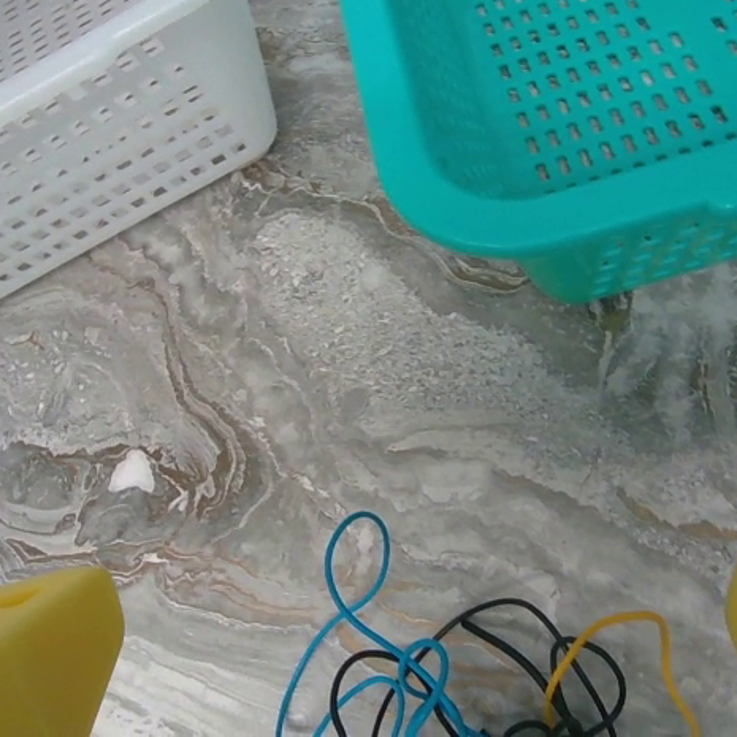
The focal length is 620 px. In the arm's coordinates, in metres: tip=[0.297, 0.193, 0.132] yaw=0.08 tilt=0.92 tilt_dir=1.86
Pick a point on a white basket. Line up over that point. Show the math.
White basket: at (89, 99)
Going straight down, the gripper lands at: (523, 623)
Gap right in the picture: about -0.122 m
Gap up in the picture: about 0.164 m
Picture right, in the arm's axes = (cos(yaw), sin(yaw)) = (cos(0.08), sin(0.08)) = (0.997, 0.080)
Picture up, in the arm's axes = (-sin(yaw), cos(yaw)) = (-0.080, 0.997)
Move = gap right * picture right + gap up * picture up = -0.122 * (0.997, 0.080) + 0.164 * (-0.080, 0.997) = (-0.135, 0.154) m
New position = tip + move = (0.297, 0.193) + (-0.135, 0.154) = (0.162, 0.347) m
Length of the move = sqrt((-0.135)^2 + 0.154^2) = 0.205 m
Already lined up (within 0.02 m)? 0.205 >= 0.02, so no
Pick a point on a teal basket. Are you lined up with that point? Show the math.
Teal basket: at (614, 133)
Going straight down, the gripper lands at: (523, 623)
Gap right in the picture: about 0.054 m
Gap up in the picture: about 0.181 m
Picture right, in the arm's axes = (cos(yaw), sin(yaw)) = (cos(0.08), sin(0.08)) = (0.997, 0.080)
Picture up, in the arm's axes = (-sin(yaw), cos(yaw)) = (-0.080, 0.997)
Move = gap right * picture right + gap up * picture up = 0.054 * (0.997, 0.080) + 0.181 * (-0.080, 0.997) = (0.039, 0.185) m
New position = tip + move = (0.297, 0.193) + (0.039, 0.185) = (0.336, 0.378) m
Length of the move = sqrt(0.039^2 + 0.185^2) = 0.189 m
Lined up (within 0.02 m)? 0.189 >= 0.02, so no
